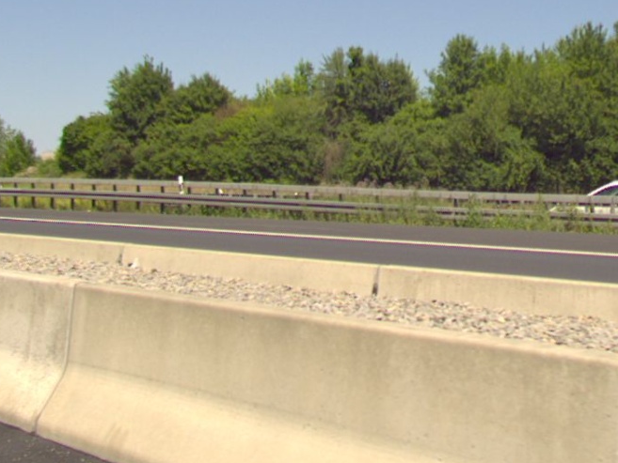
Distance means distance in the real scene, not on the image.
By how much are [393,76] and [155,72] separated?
893 inches

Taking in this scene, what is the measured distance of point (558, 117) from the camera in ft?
171

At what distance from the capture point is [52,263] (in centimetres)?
979

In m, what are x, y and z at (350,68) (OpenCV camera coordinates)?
(2.96, -11.21, 65.50)

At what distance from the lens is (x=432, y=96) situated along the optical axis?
68.4 m

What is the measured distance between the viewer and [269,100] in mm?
75002

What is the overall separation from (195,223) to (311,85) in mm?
53512

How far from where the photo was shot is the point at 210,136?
6933cm

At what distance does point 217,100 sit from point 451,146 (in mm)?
24196

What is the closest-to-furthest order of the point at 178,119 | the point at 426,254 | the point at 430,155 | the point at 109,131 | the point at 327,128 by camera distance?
the point at 426,254
the point at 430,155
the point at 327,128
the point at 178,119
the point at 109,131

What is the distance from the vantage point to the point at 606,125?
2029 inches

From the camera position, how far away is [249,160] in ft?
218

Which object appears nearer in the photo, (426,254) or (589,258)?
(589,258)

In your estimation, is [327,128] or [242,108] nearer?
[327,128]

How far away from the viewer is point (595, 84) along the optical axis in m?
54.8

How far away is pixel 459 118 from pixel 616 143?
10.8 metres

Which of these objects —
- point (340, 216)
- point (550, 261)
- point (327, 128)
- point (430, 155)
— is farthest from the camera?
point (327, 128)

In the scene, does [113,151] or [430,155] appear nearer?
[430,155]

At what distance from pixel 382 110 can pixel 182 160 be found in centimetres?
1661

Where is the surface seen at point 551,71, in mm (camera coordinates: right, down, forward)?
(15269, -9772, 57362)

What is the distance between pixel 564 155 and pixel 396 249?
1506 inches

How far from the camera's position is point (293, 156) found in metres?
64.6

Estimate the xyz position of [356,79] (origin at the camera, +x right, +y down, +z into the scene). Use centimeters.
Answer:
(329, -1029, 6467)
